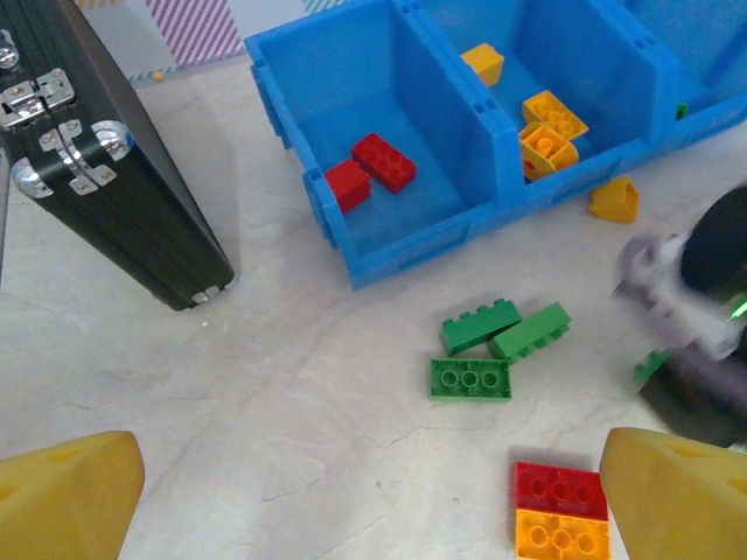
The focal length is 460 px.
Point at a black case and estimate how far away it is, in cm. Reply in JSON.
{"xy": [86, 152], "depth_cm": 24.3}
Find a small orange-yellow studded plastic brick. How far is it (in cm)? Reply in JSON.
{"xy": [543, 107], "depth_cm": 47.6}
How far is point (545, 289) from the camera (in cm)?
41.7
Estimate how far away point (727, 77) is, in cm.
46.9
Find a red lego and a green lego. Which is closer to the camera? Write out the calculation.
Red lego: at (379, 160), depth ≈ 46.0 cm
Green lego: at (462, 333), depth ≈ 37.5 cm
Depths: 37.5 < 46.0
Closer: green lego
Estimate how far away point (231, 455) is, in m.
0.377
